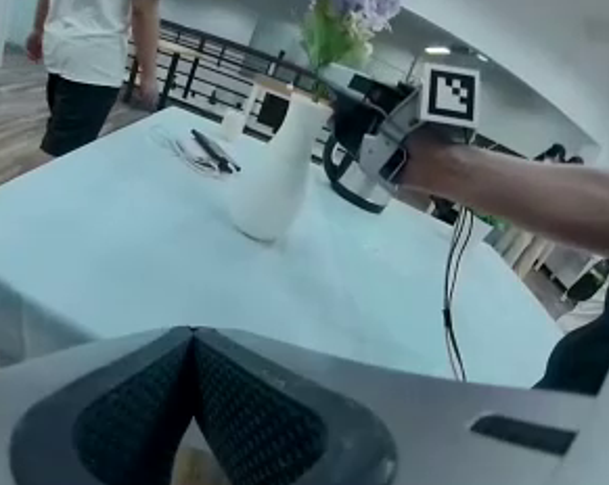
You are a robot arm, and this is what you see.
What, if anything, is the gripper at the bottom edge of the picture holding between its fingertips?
The gripper is not holding anything between its fingertips.
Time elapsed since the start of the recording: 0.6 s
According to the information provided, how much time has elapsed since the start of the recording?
0.6 seconds
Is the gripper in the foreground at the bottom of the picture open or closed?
The gripper is closed.
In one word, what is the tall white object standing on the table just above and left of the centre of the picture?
Vase
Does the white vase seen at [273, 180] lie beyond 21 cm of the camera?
yes
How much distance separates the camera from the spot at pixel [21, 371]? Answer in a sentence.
I'd say 6.3 cm.
